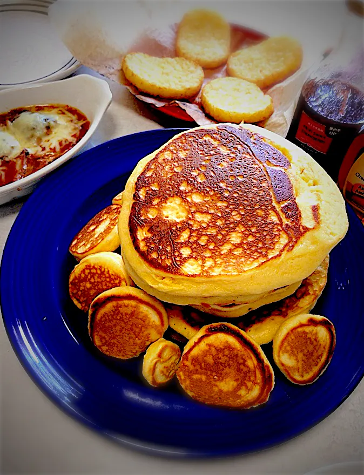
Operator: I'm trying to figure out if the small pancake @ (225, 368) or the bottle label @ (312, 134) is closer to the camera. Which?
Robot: The small pancake.
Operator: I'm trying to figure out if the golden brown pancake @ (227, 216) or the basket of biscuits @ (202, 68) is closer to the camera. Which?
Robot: The golden brown pancake.
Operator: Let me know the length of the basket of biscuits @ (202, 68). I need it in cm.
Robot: 24.7 centimeters.
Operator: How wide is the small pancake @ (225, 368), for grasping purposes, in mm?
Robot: 67 millimeters.
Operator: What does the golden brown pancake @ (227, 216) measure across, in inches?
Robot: 6.5 inches.
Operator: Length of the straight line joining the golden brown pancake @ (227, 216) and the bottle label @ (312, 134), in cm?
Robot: 14.0 centimeters.
